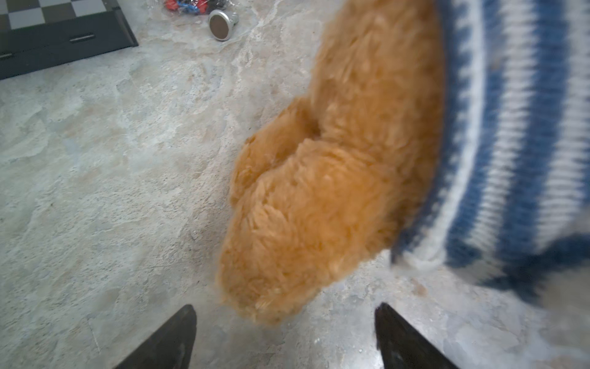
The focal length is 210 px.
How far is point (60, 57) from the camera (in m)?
0.229
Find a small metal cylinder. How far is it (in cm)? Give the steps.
Location: (220, 25)
Edges: (208, 23), (233, 27)
Span in pixels = √((233 − 208)² + (27 − 23)²) = 25 px
True span ≈ 3.1 cm
Distance = focal length × true span / span in pixels = 210 × 3.1 / 25 = 26.0 cm
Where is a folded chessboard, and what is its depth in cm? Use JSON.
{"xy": [63, 31], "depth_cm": 21.6}
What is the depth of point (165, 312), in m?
0.150
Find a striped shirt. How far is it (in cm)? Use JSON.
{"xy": [510, 128], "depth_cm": 4.9}
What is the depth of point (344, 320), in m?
0.158
